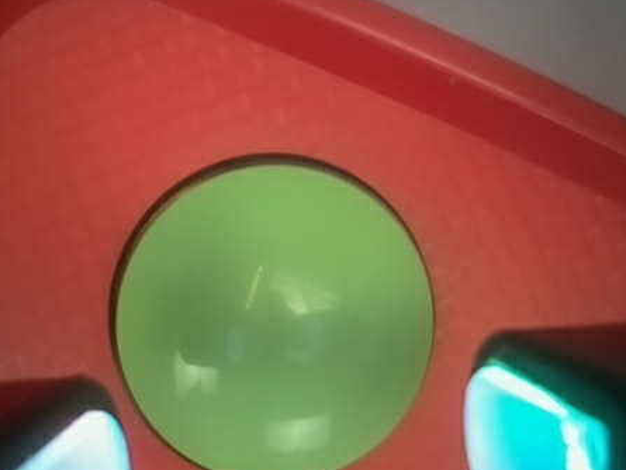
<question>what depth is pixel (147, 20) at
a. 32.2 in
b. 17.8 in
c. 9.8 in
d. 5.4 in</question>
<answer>d</answer>
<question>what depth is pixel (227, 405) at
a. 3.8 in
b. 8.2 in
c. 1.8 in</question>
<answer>a</answer>
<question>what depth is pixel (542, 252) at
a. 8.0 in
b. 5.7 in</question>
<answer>b</answer>
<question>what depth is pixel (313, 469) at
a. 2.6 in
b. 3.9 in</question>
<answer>b</answer>
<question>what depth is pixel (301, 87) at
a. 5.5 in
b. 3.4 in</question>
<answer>a</answer>
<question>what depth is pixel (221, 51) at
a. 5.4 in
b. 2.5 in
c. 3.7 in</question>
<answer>a</answer>
